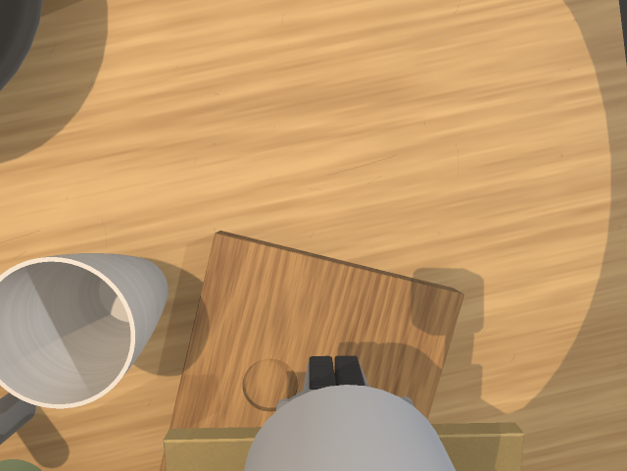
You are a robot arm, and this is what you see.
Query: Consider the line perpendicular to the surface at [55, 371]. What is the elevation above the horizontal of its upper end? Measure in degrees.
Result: ~6°.
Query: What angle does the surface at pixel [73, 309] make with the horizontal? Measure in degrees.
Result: ~79°.
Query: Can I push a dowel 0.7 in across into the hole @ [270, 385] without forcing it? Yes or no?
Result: Yes.
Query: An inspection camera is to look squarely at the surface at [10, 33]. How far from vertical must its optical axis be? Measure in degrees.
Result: ~29°.
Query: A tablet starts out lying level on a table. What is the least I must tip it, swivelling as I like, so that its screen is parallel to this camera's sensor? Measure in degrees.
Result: ~6°.
